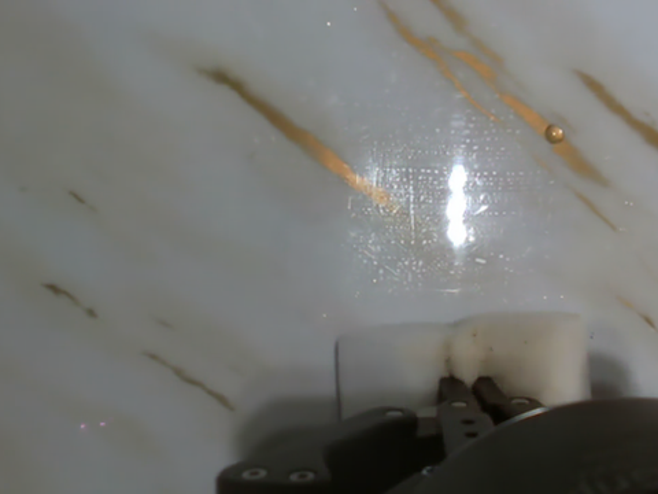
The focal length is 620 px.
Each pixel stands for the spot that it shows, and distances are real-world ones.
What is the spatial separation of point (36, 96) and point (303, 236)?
0.370 ft

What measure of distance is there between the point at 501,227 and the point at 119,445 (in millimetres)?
157

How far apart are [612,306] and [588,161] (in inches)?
2.12

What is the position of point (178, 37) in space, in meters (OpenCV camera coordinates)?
(-0.056, -0.079, 0.238)

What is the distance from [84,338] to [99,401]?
2.3 centimetres

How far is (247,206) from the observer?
23.1 centimetres

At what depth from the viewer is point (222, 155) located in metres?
0.233

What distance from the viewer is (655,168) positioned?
22.2 centimetres

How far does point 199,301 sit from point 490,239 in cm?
10.8

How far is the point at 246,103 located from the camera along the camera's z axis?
23.4 cm

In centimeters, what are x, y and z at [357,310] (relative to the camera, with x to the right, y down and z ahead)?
(1.0, 2.3, 22.4)

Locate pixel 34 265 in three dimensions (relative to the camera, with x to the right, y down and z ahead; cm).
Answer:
(-10.7, 0.7, 23.3)

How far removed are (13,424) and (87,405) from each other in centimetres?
2.7

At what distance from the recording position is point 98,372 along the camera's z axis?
0.228 meters

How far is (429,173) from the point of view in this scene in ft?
0.747

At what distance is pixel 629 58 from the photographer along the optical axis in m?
0.227

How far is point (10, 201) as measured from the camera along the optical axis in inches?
9.28

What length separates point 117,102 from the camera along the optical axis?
237mm
